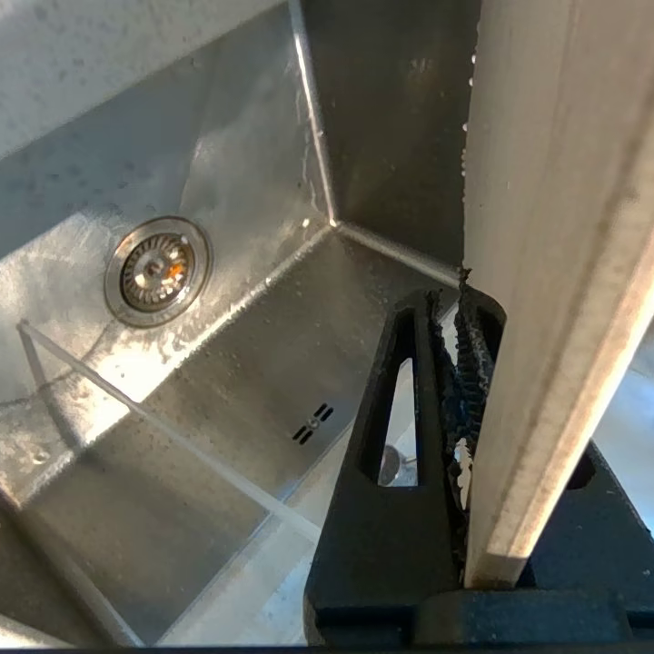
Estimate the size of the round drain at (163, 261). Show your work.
Real span ≈ 11.4 cm
Edges: (123, 321), (189, 223)
Span in the image = √((189 − 123)² + (321 − 223)²) = 118 px
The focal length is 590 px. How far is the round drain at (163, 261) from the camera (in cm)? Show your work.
Depth = focal length × real span ÷ span in the image = 590 × 11.4 ÷ 118 = 57.0 cm
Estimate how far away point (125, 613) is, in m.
0.50
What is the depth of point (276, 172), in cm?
63.9
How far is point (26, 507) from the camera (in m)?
0.54
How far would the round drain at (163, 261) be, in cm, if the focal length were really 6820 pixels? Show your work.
Depth = focal length × real span ÷ span in the image = 6820 × 11.4 ÷ 118 = 658.9 cm
